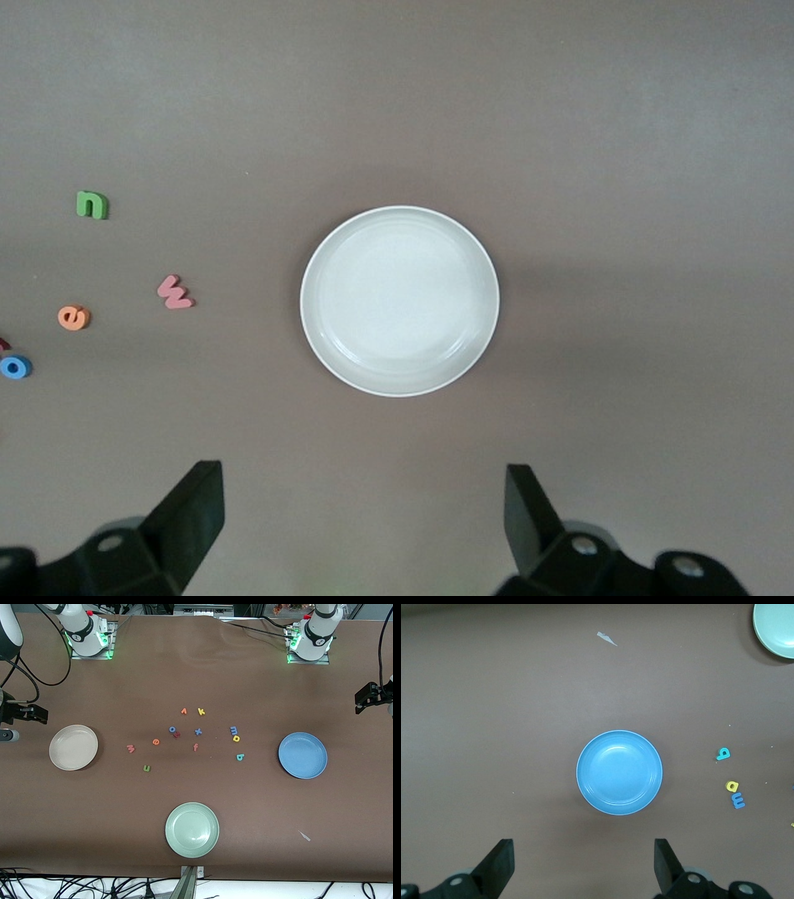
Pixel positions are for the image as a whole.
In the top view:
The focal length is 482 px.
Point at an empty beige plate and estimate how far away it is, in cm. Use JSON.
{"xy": [401, 301], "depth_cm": 49.8}
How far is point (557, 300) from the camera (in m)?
0.511
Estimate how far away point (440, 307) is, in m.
0.501
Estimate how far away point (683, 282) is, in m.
0.513
